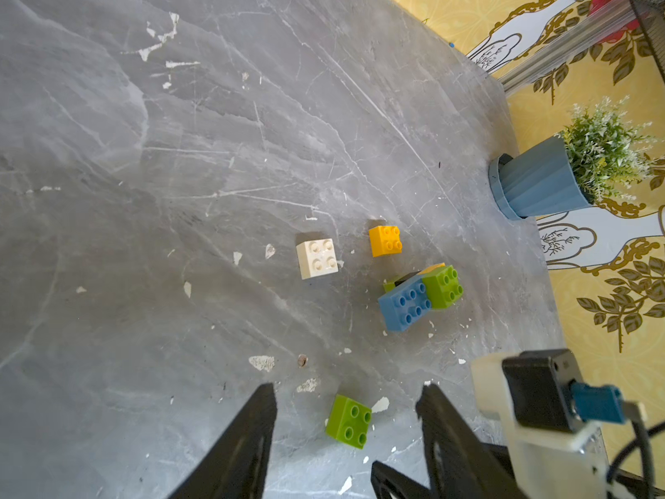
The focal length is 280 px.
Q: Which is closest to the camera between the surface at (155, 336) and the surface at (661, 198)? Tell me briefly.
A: The surface at (155, 336) is closer to the camera.
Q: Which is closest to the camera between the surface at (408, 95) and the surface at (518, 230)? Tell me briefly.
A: The surface at (408, 95) is closer to the camera.
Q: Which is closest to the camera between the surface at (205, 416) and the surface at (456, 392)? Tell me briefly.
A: The surface at (205, 416) is closer to the camera.
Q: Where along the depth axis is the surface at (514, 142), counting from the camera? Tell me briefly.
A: It's roughly 66.4 cm from the lens.
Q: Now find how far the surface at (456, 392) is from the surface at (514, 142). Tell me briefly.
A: 59.4 cm
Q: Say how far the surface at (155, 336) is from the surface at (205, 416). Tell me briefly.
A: Estimated: 6.5 cm.
